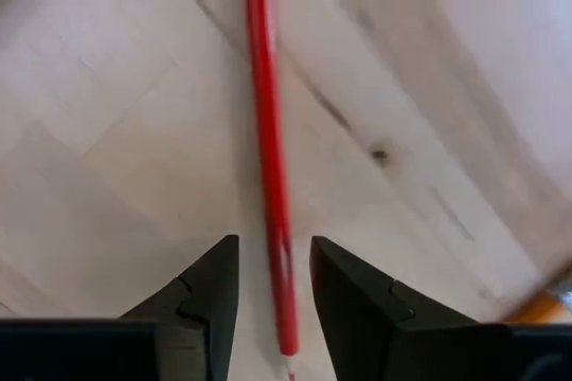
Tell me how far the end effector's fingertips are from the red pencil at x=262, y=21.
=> That's about 6.9 cm.
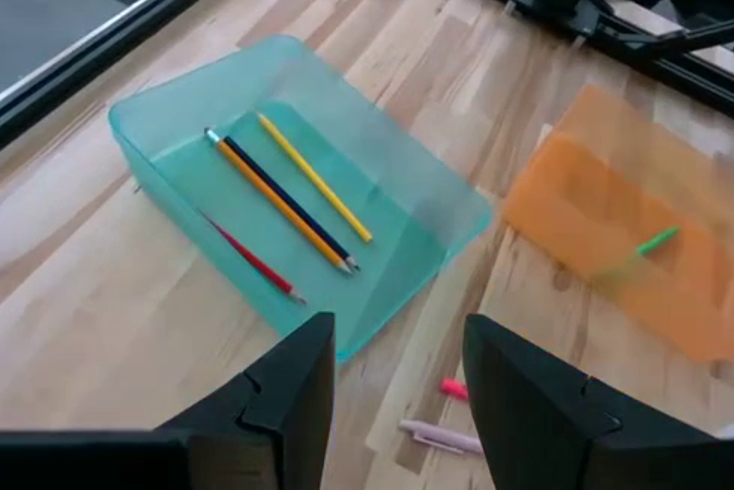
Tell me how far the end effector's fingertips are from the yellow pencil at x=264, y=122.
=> That's about 39.8 cm.
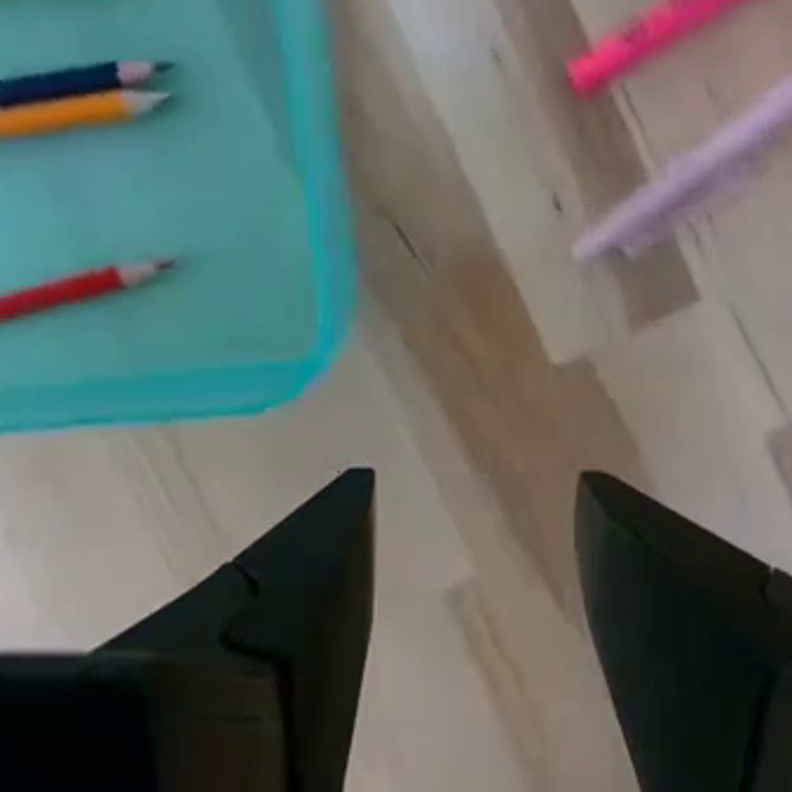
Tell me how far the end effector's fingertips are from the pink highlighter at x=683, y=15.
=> That's about 15.4 cm.
